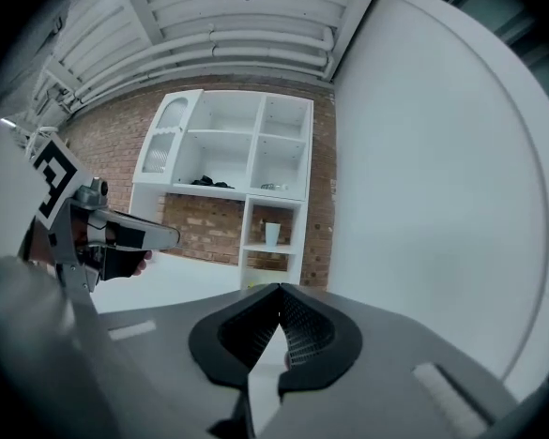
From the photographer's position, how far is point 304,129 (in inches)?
31.00

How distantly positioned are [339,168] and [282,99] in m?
0.64

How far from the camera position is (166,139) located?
0.65 metres

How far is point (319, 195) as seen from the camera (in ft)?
3.36

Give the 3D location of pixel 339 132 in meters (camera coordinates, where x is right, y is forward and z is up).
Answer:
(0.536, 1.002, 0.727)

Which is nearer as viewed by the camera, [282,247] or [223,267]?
[282,247]

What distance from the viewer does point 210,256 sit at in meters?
0.95

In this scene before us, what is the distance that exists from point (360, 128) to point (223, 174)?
942 mm

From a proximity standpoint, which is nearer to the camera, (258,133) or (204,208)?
(258,133)

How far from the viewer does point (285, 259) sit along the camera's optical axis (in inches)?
38.74

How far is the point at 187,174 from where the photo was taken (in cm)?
76.7

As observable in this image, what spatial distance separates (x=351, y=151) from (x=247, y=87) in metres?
1.14

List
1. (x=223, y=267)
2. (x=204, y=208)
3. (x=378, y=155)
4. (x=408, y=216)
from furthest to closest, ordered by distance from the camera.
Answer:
(x=204, y=208), (x=223, y=267), (x=378, y=155), (x=408, y=216)

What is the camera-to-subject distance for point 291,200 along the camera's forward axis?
67.7 centimetres

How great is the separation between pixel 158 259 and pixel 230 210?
2.111 ft

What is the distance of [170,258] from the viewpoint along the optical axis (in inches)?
33.46

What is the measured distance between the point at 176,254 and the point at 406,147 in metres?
1.48

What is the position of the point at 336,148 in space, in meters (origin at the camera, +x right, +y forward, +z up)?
(0.518, 1.052, 0.598)

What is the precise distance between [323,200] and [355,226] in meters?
0.34

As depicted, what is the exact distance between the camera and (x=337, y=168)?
1036mm

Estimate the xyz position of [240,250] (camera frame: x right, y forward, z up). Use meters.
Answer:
(-0.160, 0.653, -0.148)

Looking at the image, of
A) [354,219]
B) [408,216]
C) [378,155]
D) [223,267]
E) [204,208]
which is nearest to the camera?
[408,216]

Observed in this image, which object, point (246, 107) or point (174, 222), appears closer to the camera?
point (246, 107)
